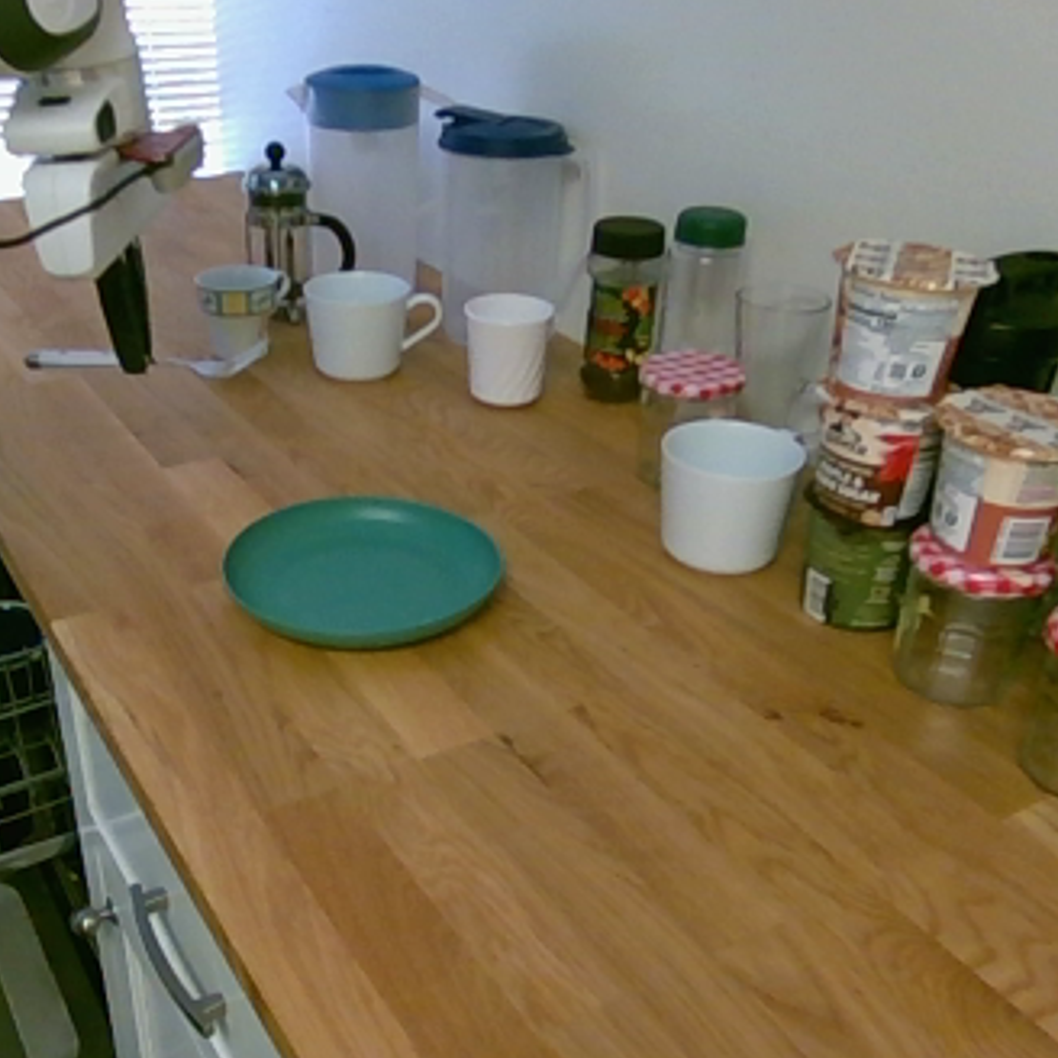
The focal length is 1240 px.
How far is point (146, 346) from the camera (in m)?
0.960
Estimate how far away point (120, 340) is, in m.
0.954
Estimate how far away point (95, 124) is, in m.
0.805
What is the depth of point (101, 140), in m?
0.814
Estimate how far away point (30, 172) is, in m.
0.814
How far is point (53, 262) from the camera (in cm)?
83.5
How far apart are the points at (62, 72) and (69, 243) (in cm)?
11.1
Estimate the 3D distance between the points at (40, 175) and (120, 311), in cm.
13.8
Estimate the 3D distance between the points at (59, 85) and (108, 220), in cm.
8.9
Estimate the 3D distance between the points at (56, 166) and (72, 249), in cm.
5.3
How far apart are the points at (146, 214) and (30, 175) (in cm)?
13.6
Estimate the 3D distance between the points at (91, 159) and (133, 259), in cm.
12.1
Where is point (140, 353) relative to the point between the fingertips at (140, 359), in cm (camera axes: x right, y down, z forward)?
0.3, -0.1, -1.6
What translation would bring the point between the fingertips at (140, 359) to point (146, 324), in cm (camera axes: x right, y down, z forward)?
0.8, -2.4, -1.5
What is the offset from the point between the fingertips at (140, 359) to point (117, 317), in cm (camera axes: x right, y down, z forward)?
-1.0, -2.4, -3.6
